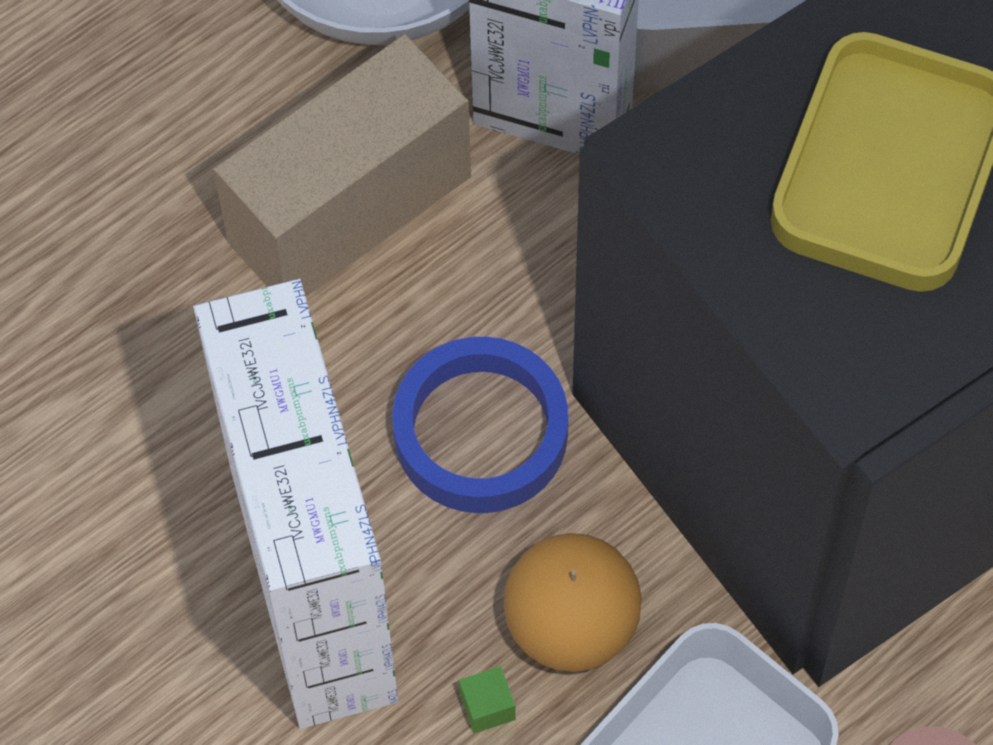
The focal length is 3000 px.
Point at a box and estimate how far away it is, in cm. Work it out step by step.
Location: (299, 502)
Opposite edges: (244, 517), (359, 487)
Size in pixels = sqrt((359 - 244)^2 + (517 - 487)^2) = 119 px
True size ≈ 5.7 cm
Distance from the camera = focal length * true size / size in pixels = 3000 * 5.7 / 119 = 143.7 cm
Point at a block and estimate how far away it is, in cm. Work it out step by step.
Location: (487, 699)
Opposite edges: (478, 673), (496, 725)
Size in pixels = sqrt((496 - 478)^2 + (725 - 673)^2) = 55 px
True size ≈ 3.0 cm
Distance from the camera = focal length * true size / size in pixels = 3000 * 3.0 / 55 = 163.6 cm
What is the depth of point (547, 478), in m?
1.675
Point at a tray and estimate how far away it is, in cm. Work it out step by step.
Location: (889, 162)
Opposite edges: (799, 130), (983, 191)
Size in pixels = sqrt((983 - 799)^2 + (191 - 130)^2) = 194 px
True size ≈ 9.2 cm
Distance from the camera = focal length * true size / size in pixels = 3000 * 9.2 / 194 = 142.3 cm
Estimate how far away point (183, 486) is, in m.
1.685
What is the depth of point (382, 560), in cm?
166.4
